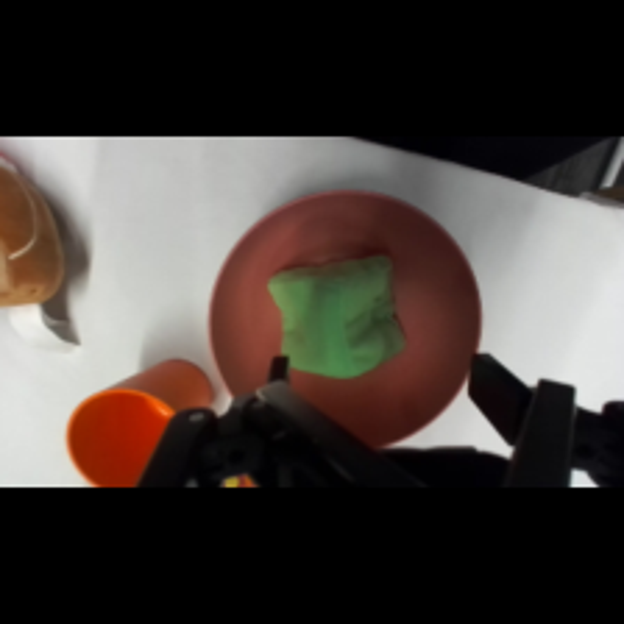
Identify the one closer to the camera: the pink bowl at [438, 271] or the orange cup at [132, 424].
The pink bowl.

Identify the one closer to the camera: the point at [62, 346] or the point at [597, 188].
The point at [62, 346].

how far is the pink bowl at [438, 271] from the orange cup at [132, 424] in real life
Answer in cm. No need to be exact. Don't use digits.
Twenty-six centimetres.

